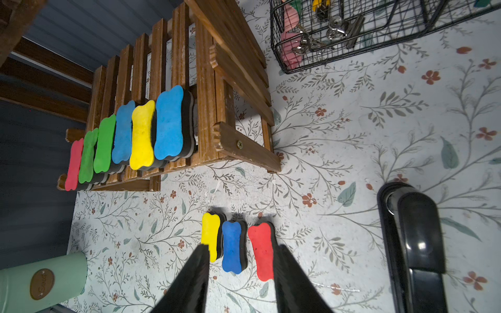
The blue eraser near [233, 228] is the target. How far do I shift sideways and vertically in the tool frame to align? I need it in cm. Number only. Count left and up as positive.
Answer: [1.5, -14.1]
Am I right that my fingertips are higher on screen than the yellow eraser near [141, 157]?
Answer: no
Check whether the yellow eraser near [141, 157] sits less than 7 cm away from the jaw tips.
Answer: no
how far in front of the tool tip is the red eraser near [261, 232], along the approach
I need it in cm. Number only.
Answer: 12.5
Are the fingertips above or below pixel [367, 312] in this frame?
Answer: above
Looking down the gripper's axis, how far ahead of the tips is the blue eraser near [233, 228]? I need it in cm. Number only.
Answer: 14.1
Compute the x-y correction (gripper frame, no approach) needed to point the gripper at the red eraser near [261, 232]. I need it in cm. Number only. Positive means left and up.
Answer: [-2.8, -12.9]
